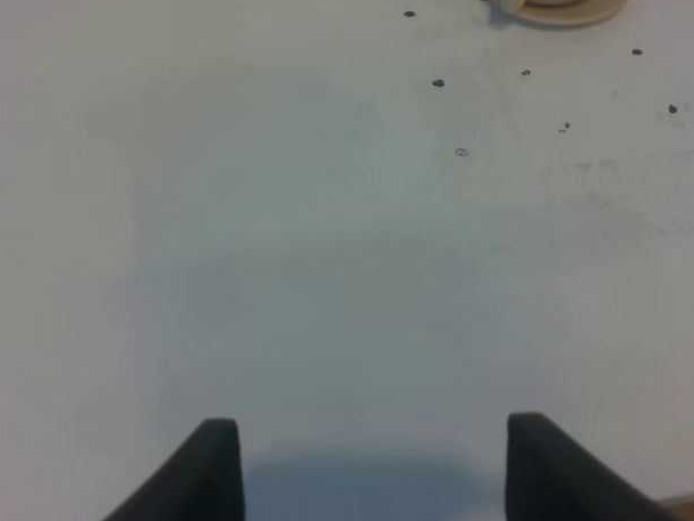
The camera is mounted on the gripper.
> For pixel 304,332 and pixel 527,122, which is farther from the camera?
pixel 527,122
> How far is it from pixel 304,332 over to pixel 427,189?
0.119 metres
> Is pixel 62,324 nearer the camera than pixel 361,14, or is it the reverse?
pixel 62,324
